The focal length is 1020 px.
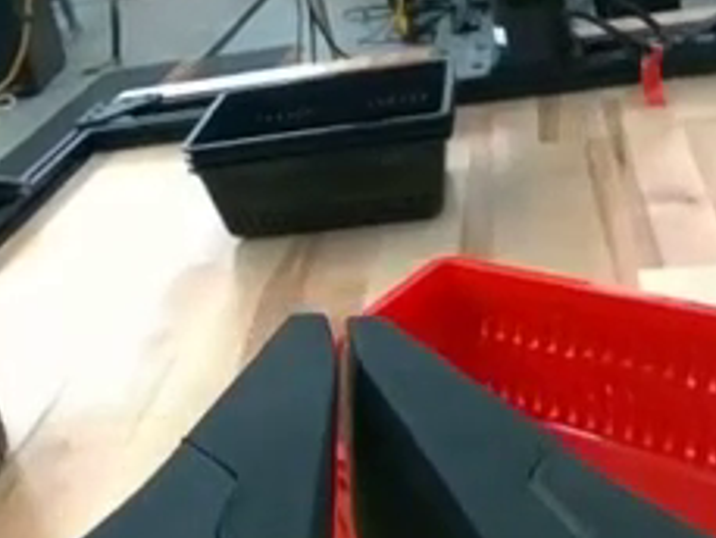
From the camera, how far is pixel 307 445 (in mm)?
75

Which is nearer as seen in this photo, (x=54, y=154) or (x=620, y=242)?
(x=620, y=242)

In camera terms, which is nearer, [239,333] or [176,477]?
[176,477]

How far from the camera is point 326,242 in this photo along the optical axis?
1.810 feet

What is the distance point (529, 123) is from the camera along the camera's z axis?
0.625 meters

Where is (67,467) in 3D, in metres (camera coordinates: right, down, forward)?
(-0.125, 0.085, 0.430)

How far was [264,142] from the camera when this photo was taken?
1.752 ft

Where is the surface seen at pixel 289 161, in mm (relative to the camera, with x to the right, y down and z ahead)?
(-39, -59, 546)

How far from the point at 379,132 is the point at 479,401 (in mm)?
447

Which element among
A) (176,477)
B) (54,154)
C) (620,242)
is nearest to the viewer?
(176,477)

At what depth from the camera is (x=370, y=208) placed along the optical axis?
21.66 inches

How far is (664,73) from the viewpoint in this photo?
63.3 cm

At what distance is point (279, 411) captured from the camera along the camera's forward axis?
8.1cm

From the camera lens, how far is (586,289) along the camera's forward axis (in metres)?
0.348

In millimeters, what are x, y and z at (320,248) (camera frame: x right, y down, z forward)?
(-22, -11, 545)

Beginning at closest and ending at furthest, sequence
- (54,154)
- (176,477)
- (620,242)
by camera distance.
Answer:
1. (176,477)
2. (620,242)
3. (54,154)

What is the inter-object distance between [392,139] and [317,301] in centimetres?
9.6

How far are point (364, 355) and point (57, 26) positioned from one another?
13.696ft

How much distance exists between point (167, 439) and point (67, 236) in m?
0.249

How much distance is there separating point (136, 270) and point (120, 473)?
17.6 centimetres

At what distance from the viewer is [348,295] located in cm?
49.4

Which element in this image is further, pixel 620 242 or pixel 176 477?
pixel 620 242

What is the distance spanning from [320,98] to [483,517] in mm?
530
